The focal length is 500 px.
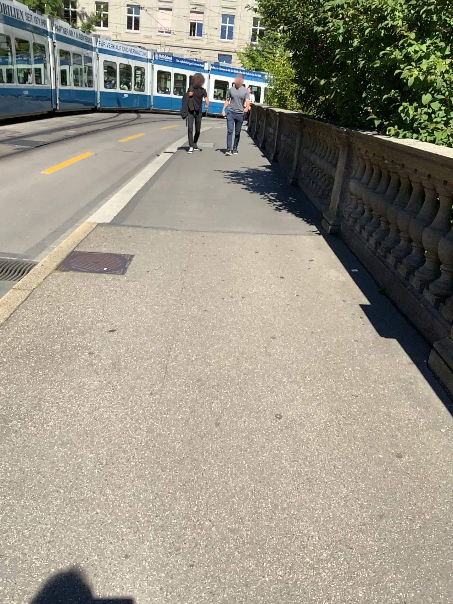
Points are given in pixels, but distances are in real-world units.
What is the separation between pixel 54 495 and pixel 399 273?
2757 mm

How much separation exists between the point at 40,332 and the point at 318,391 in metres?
1.58

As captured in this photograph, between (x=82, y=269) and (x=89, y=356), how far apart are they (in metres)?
1.37

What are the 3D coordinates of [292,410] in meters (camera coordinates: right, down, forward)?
(0.30, 0.51, 2.31)

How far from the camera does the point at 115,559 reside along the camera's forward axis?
4.99ft

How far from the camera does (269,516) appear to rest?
5.61 ft

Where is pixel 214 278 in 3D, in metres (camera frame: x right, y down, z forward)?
(-0.10, -0.16, 3.78)

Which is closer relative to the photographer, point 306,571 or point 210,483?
point 306,571

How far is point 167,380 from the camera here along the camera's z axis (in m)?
2.49

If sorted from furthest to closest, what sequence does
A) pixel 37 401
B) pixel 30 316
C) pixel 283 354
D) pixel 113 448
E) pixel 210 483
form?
1. pixel 30 316
2. pixel 283 354
3. pixel 37 401
4. pixel 113 448
5. pixel 210 483

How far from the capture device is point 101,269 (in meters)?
3.84

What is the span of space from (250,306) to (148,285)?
2.53ft

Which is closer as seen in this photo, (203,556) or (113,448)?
(203,556)

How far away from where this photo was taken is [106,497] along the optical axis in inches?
68.8

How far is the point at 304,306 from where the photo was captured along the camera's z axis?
3.42m

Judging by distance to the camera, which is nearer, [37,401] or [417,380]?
[37,401]

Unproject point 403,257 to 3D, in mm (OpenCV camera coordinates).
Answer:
(1261, -309, 3604)

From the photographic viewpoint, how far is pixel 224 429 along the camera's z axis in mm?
2146

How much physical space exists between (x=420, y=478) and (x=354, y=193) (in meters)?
3.38

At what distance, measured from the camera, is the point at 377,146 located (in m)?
4.03

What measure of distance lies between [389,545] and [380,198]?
317 centimetres

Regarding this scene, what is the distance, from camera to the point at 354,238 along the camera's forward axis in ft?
15.4

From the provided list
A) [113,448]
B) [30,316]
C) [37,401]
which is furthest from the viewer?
[30,316]
